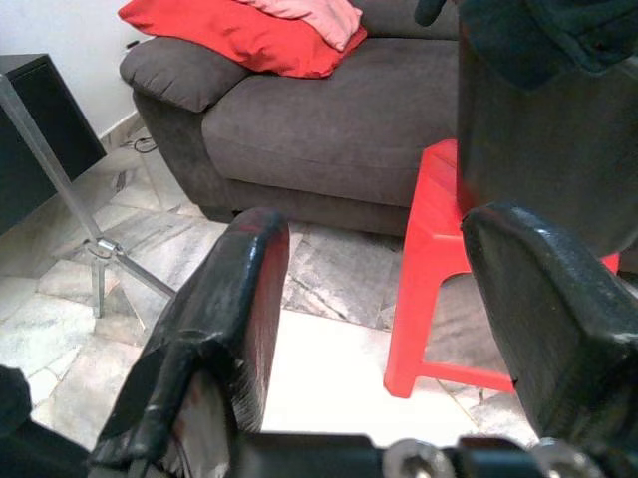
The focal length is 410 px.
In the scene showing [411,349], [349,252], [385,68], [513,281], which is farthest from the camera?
[349,252]

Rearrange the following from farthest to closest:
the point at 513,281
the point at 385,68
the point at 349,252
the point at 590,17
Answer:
1. the point at 349,252
2. the point at 385,68
3. the point at 590,17
4. the point at 513,281

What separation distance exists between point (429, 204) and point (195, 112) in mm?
655

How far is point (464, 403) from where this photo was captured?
805 millimetres

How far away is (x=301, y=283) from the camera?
1.10 m

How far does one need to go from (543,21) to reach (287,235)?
1.003 feet

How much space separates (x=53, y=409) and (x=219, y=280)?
113.2cm

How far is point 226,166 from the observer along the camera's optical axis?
1.05 m

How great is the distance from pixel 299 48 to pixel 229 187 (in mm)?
420

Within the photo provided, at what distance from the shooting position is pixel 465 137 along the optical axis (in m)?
0.48

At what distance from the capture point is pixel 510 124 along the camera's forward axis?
389mm

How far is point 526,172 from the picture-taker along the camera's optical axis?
41.2cm

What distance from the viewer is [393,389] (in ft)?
2.70

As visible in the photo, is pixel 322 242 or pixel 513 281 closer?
pixel 513 281

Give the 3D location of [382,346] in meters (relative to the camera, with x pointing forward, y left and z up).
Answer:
(0.921, -0.142, -0.261)

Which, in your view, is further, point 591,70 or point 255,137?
point 255,137

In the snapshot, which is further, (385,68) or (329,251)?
(329,251)

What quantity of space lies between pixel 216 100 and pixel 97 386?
2.480 feet

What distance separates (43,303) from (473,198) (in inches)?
49.57

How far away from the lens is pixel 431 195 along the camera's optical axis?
61.3cm

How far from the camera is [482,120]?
421mm

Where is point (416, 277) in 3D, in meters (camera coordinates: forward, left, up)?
(0.614, -0.147, -0.068)

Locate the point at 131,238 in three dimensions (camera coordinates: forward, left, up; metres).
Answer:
(1.358, 0.645, -0.019)
